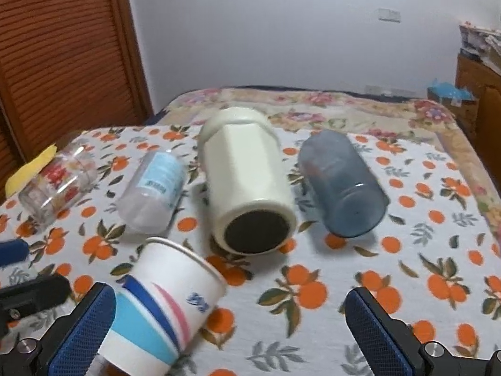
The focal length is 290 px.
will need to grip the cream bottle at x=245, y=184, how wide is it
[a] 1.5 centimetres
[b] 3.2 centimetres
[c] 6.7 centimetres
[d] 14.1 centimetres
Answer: c
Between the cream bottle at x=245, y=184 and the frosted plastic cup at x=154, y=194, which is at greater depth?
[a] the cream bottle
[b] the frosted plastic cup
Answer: b
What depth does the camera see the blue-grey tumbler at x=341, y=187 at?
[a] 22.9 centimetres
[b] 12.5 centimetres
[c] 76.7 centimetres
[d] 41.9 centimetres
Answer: a
